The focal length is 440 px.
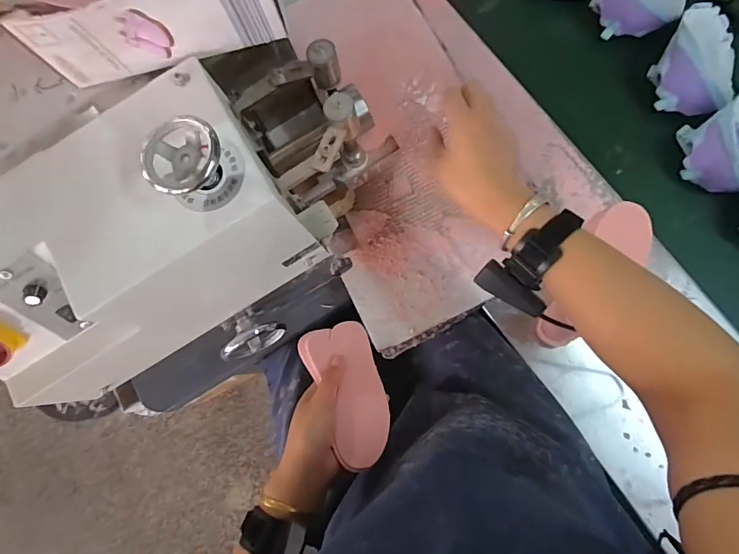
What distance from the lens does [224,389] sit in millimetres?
1354

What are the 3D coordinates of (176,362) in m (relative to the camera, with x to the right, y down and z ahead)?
(-0.299, 0.134, 0.674)

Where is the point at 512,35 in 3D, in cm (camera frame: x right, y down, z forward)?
(22.9, -38.7, 72.1)

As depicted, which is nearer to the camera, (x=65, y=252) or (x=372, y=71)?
(x=65, y=252)

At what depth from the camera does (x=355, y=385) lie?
0.49 meters

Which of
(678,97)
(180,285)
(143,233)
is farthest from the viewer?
(678,97)

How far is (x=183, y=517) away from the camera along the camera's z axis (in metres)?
1.29

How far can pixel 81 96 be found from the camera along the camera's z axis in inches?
17.72

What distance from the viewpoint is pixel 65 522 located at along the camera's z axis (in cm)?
132.5

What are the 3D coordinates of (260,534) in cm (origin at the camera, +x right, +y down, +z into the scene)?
(-10.2, 24.1, 40.3)

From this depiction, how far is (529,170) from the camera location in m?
0.65

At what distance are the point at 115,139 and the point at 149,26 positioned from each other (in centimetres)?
10.5

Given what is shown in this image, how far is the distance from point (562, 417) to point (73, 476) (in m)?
1.48

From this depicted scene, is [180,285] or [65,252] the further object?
[180,285]

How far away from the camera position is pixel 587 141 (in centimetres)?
66.8

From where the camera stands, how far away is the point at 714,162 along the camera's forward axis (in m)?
0.58

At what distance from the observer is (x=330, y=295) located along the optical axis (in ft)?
2.23

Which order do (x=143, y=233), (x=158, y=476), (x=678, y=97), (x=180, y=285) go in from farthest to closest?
1. (x=158, y=476)
2. (x=678, y=97)
3. (x=180, y=285)
4. (x=143, y=233)

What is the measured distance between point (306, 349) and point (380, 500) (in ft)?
0.67

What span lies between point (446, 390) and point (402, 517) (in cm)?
29.2

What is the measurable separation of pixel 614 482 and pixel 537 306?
301 mm

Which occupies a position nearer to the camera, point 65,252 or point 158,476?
point 65,252

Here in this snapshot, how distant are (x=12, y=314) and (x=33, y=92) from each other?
9.07 inches
